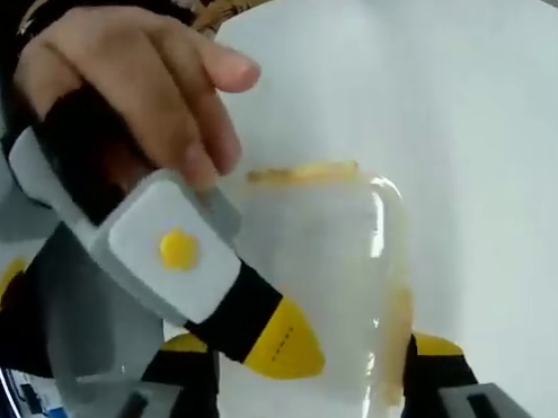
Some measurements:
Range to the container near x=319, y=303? The depth is 17.7 centimetres.
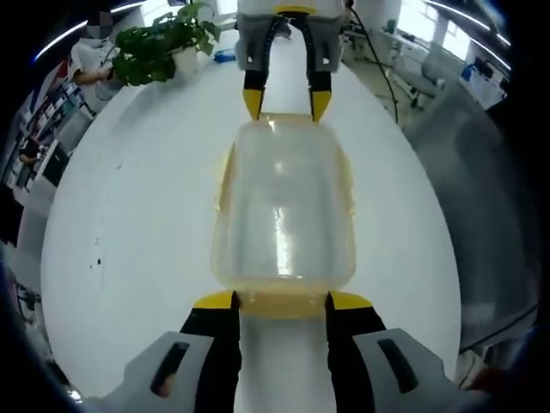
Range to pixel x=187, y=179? The depth is 24.9 centimetres.
